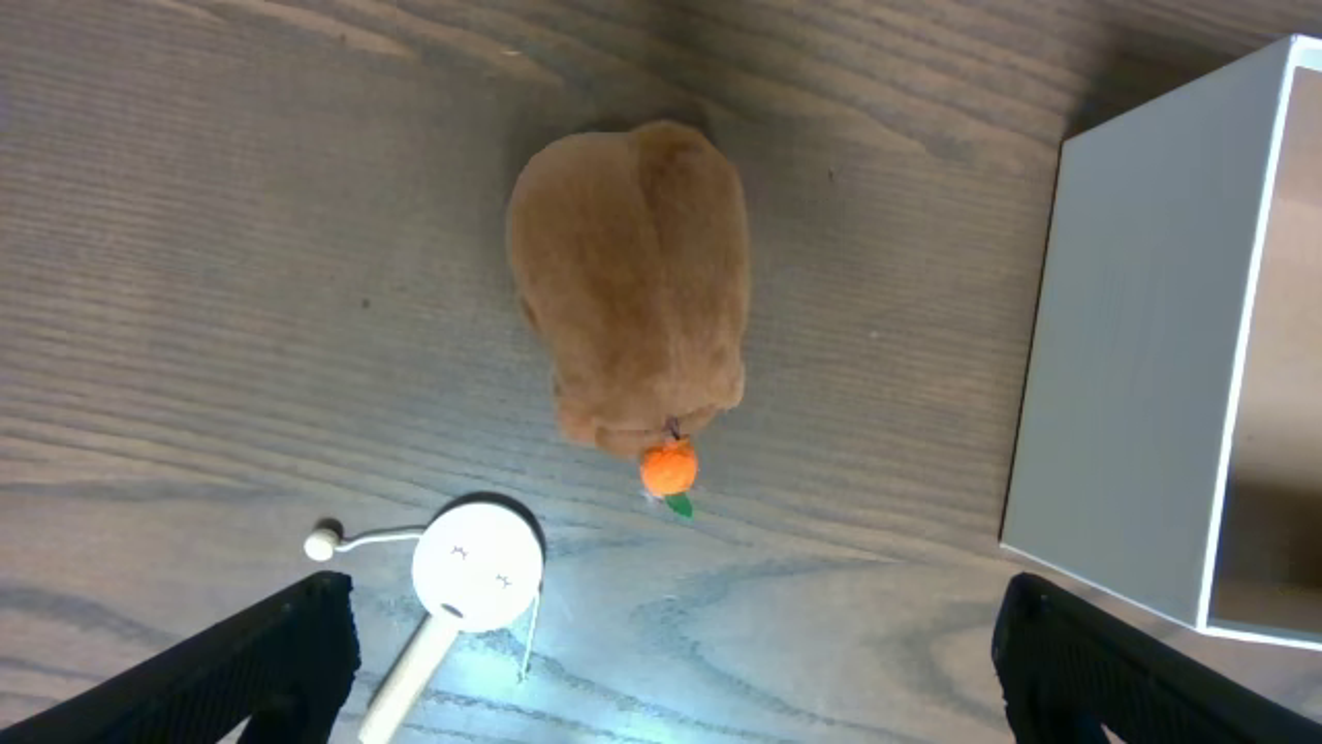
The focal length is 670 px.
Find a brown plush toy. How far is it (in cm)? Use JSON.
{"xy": [626, 203], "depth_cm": 19.8}
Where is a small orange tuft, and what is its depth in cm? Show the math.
Location: (668, 463)
Endpoints: (644, 477), (696, 460)
Size in the image = sqrt((696 - 644)**2 + (477 - 460)**2) = 55 px
True size ~ 2.0 cm
Distance from the camera = focal length * true size / size in the image = 670 * 2.0 / 55 = 24.4 cm
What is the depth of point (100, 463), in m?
0.259
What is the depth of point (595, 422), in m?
0.228
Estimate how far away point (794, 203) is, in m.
0.291
